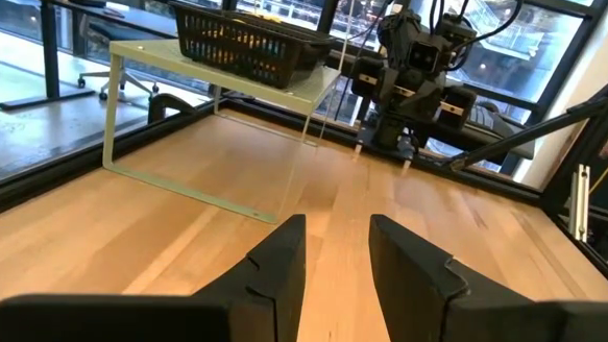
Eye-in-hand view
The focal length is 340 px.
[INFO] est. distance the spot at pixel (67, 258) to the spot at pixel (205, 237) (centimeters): 11.9
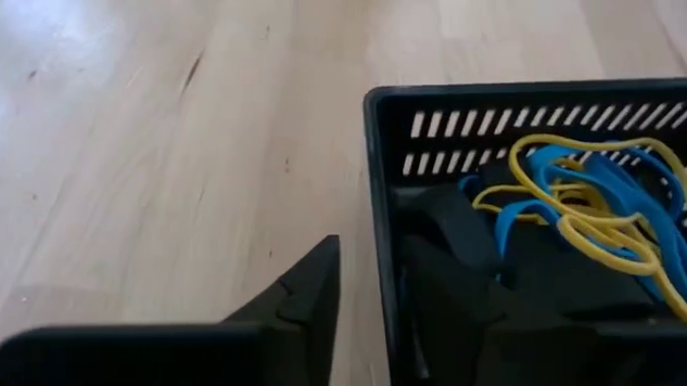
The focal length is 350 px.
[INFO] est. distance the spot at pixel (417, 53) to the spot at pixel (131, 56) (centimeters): 16.7
